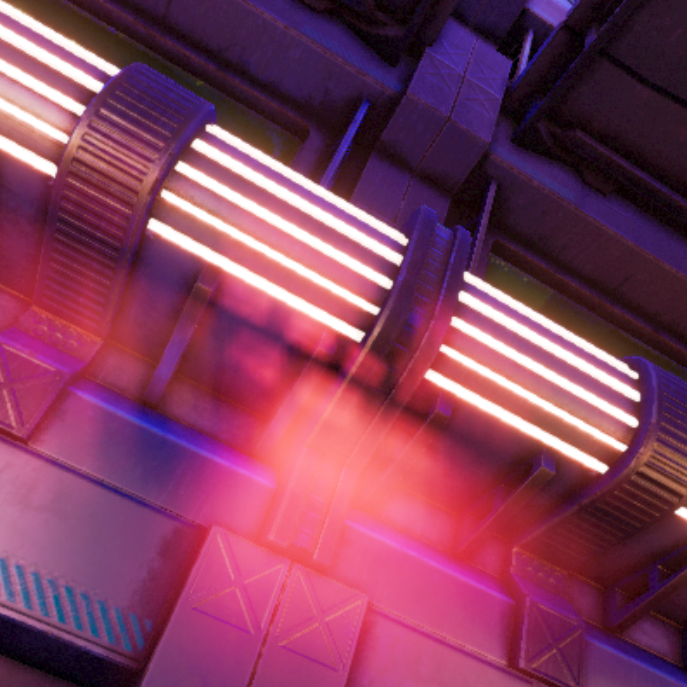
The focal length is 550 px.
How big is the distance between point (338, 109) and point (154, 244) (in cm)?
312

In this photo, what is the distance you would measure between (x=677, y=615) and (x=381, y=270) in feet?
10.2

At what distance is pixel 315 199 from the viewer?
9.27 ft

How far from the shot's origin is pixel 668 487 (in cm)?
300

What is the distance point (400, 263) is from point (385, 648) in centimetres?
195

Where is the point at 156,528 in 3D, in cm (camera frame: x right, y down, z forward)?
(-90, 89, 259)

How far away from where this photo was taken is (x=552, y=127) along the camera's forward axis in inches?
215

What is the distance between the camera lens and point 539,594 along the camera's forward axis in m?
3.23

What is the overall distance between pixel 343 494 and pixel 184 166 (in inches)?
68.7

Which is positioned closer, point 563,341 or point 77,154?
point 77,154

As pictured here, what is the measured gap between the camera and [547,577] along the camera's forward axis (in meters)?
3.45

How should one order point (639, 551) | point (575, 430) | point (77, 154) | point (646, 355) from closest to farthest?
1. point (77, 154)
2. point (575, 430)
3. point (639, 551)
4. point (646, 355)

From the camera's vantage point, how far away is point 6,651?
98.0 inches

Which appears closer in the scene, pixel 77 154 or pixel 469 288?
pixel 77 154

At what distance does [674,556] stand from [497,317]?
188 centimetres

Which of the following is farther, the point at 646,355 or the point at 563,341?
the point at 646,355

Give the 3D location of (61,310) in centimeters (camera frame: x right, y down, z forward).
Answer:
(-151, -17, 288)

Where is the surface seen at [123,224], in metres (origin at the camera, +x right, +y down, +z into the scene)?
(-1.01, -0.55, 2.52)

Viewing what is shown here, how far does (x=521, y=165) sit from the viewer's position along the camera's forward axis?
5.32 meters

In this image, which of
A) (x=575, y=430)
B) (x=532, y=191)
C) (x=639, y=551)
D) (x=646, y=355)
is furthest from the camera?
(x=646, y=355)

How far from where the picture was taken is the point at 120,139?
2423mm

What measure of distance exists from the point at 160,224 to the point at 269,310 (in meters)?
0.66

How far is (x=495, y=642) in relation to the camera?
302 centimetres
